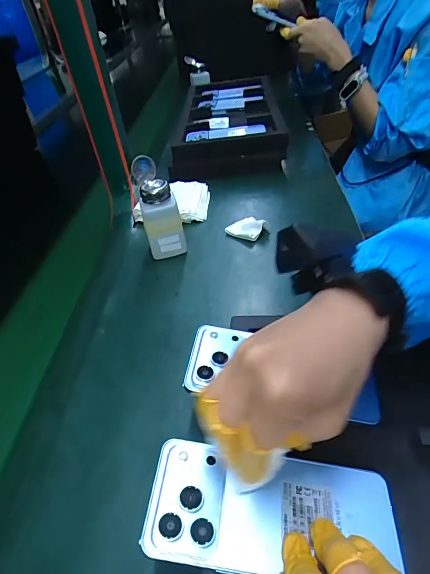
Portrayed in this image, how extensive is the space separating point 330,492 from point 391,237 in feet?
0.616

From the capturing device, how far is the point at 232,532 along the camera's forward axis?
223 millimetres

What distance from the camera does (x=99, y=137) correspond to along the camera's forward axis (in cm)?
56.2

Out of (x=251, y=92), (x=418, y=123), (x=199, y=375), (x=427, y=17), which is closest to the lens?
(x=199, y=375)

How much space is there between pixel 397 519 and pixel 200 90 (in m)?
1.034

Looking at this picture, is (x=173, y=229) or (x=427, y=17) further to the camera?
(x=427, y=17)

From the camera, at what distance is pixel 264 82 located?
0.984 meters

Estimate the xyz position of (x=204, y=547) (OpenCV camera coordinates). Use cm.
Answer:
(-0.7, 16.1, 21.5)

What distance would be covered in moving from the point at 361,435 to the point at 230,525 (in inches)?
4.99

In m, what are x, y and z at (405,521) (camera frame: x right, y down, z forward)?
(0.131, 0.161, 0.243)

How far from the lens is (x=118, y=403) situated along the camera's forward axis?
0.343 metres

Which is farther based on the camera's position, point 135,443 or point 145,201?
point 145,201

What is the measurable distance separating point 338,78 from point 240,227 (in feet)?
1.458

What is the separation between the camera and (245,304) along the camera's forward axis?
0.447 meters

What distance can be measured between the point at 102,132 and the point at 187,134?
0.270m

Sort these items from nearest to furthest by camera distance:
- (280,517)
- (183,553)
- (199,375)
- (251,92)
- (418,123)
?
(183,553) → (280,517) → (199,375) → (418,123) → (251,92)

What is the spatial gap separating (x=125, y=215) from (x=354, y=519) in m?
0.524

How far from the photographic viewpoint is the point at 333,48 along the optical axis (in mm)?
747

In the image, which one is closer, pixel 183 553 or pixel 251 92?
pixel 183 553

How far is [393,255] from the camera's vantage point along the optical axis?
267 millimetres

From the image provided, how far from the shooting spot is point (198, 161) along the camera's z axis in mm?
711

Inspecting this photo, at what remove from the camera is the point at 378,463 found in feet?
0.894

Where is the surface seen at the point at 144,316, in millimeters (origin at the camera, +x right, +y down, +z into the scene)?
(-87, 37, 445)
